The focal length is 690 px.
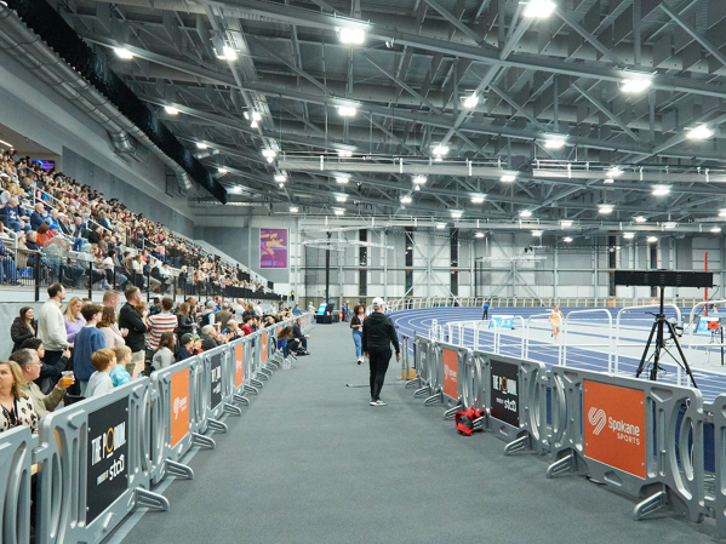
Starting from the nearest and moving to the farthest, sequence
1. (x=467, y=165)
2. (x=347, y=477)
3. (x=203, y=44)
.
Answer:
(x=347, y=477), (x=203, y=44), (x=467, y=165)

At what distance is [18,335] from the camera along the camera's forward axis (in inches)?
383

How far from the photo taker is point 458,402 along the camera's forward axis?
1108cm

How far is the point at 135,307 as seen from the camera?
10.4 meters

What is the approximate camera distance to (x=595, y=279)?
6381 cm

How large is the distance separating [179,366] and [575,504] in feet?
14.9

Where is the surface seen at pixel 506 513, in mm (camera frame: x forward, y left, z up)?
(5957, -1240, -2051)

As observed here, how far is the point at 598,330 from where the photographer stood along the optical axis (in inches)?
1286

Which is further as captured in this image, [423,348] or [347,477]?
[423,348]

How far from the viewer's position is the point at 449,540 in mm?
5279

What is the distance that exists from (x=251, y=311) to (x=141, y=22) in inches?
359

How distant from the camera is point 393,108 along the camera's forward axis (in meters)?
21.4

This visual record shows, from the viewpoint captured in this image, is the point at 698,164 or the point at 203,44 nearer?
the point at 203,44

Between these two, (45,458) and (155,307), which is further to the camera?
(155,307)

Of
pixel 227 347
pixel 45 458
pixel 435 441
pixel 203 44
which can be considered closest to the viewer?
pixel 45 458

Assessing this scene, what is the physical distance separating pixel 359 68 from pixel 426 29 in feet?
18.7

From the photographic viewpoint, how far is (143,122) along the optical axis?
25.5 m

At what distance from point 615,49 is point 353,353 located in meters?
12.9

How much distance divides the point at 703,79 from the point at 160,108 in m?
22.1

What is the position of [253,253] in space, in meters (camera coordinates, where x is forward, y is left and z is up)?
(55.23, 8.41, 1.54)

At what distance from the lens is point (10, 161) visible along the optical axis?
19707mm

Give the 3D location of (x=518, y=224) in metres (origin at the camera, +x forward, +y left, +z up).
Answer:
(48.16, -11.11, 3.40)

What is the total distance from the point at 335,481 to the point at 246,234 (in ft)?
162
